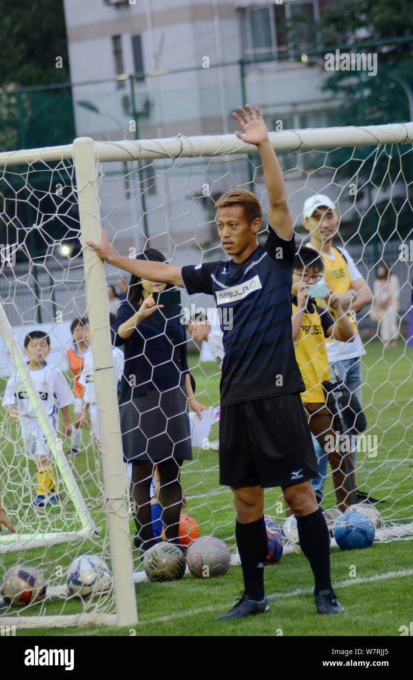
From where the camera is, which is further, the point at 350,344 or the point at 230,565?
the point at 350,344

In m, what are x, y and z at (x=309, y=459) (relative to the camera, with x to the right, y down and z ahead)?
(0.46, 0.52, 7.51)

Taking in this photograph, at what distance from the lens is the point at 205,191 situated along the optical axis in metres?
9.03

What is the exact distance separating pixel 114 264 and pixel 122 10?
46.2m

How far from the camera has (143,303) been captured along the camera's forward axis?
9.23 meters

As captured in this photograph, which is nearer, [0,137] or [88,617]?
[88,617]

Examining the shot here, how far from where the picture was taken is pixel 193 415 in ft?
37.2

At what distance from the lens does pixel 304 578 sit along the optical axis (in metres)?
8.87

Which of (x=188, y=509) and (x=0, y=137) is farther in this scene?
(x=0, y=137)

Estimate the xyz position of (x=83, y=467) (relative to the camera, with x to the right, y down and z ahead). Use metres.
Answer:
(-1.17, 1.21, 16.14)

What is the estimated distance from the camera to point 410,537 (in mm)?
10117

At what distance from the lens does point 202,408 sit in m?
11.4

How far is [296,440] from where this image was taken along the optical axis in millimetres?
7441

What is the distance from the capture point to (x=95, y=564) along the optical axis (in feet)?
28.8

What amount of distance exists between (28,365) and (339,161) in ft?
77.8

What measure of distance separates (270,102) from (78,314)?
121 ft

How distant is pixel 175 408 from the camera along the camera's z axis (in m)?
10.1

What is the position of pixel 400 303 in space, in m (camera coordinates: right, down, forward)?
(4.42, -0.84, 38.84)

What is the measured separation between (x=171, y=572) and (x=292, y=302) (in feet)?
6.52

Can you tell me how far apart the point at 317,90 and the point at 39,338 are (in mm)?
32280

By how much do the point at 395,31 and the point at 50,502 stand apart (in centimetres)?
3846
